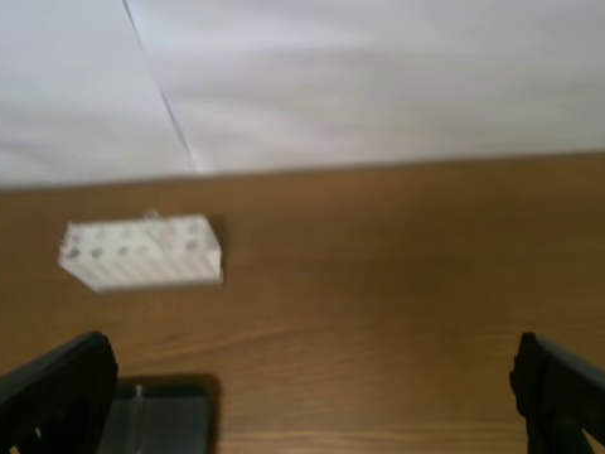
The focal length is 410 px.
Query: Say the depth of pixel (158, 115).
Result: About 57 cm
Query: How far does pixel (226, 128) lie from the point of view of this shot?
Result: About 60 cm
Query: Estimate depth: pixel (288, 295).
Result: About 56 cm
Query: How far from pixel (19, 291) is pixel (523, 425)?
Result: About 68 cm
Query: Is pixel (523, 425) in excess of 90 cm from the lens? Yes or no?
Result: No
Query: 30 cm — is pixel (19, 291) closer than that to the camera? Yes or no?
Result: No
